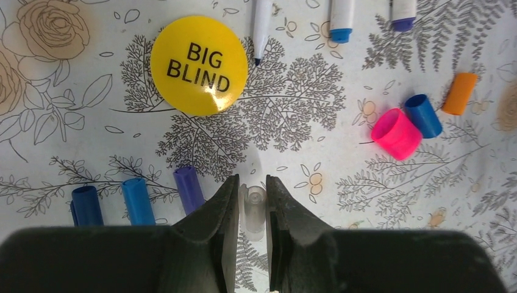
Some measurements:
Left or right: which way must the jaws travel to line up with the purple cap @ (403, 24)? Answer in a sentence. To bring the tool in line with the purple cap @ (403, 24), nudge it right.
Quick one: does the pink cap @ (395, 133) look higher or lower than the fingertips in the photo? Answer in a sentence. In the photo, the pink cap @ (395, 133) appears higher than the fingertips.
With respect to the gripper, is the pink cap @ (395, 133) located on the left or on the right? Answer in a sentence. Relative to the gripper, the pink cap @ (395, 133) is on the right.
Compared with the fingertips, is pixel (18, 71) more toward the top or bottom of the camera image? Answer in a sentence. Pixel (18, 71) is nearer the top of the camera image than the fingertips.
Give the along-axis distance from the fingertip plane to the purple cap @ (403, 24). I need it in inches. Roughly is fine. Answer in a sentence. Measured along the approach axis, the fingertips are short of the purple cap @ (403, 24) by 3 inches.
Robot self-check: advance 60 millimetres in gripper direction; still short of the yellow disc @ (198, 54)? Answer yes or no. No
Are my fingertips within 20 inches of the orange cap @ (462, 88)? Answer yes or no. Yes
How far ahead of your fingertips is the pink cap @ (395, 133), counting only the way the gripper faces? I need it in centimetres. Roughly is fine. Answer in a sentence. The axial distance from the jaws to the pink cap @ (395, 133) is 4 centimetres.
